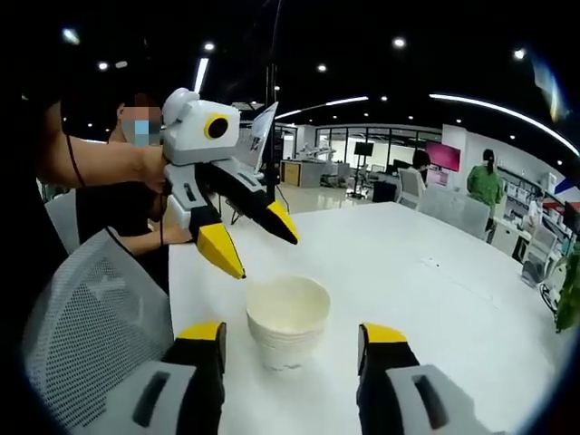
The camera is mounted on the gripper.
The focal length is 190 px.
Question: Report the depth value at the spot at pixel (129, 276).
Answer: 20.9 centimeters.

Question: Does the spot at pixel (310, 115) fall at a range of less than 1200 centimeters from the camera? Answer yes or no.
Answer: Yes.

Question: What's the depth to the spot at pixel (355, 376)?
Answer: 17.0 centimeters.

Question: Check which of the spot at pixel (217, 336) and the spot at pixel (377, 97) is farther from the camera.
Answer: The spot at pixel (377, 97).

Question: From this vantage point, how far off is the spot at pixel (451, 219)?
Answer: 78.5 centimeters.

